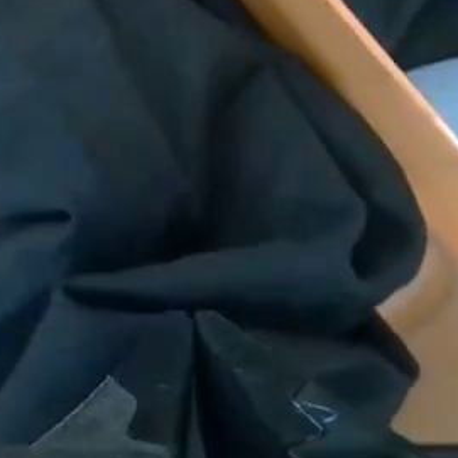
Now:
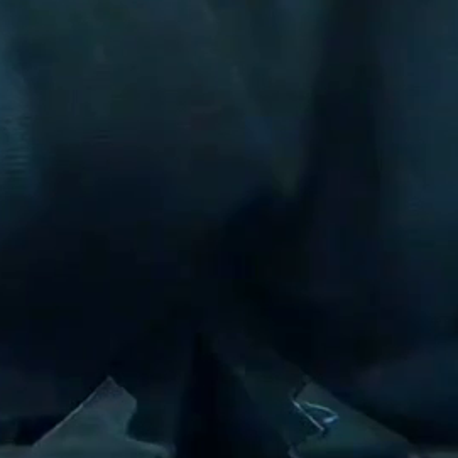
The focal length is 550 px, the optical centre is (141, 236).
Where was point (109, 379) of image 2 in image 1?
on the gripper
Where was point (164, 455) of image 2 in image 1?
on the gripper
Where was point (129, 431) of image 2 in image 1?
on the gripper
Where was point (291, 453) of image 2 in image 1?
on the gripper
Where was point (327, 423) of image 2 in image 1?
on the gripper
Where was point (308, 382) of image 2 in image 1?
on the gripper
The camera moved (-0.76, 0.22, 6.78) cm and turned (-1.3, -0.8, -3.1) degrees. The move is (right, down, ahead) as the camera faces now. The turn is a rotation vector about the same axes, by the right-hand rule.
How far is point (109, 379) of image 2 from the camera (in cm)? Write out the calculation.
Same point in image 1: it moves with the camera, so can't triangulate
Depth ≈ 7.4 cm
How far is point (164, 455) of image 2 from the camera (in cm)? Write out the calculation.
Same point in image 1: it moves with the camera, so can't triangulate
Depth ≈ 3.5 cm
